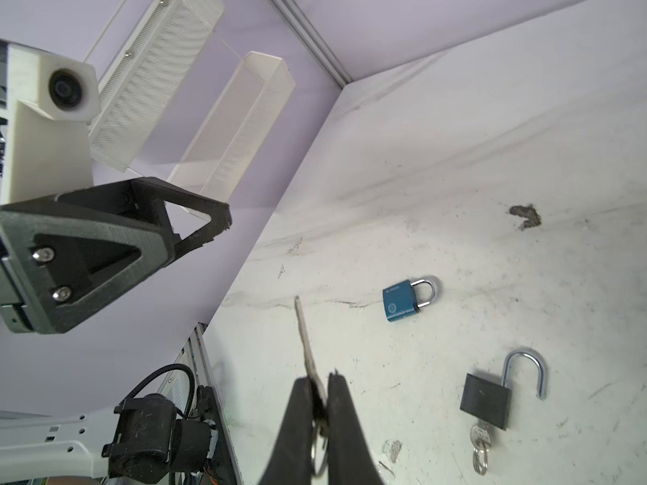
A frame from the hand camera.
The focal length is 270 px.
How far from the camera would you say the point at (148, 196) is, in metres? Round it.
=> That's 0.20 metres.
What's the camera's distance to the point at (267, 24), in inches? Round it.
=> Maybe 24 inches.
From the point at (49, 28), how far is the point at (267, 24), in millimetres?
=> Close to 402 millimetres.
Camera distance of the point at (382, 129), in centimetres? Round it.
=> It's roughly 51 centimetres from the lens.
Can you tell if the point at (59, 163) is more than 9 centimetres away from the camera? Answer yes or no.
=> Yes.
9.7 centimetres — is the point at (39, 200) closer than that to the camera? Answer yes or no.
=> No.
